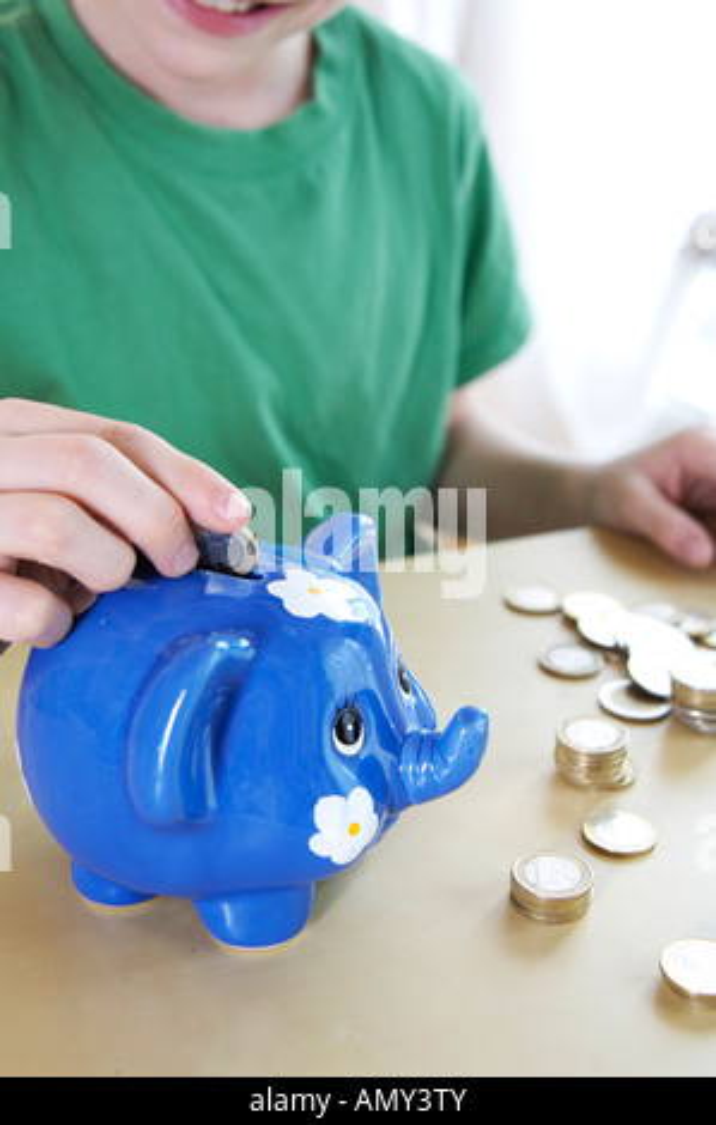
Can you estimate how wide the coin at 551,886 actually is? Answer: Somewhere near 2.4 centimeters.
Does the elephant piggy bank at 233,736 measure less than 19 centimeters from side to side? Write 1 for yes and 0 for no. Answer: 1
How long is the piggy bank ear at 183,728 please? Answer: 5.3 centimeters, roughly.
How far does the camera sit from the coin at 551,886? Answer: 56.3 centimeters or so.
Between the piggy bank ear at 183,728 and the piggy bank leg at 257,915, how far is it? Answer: roughly 7.2 centimeters
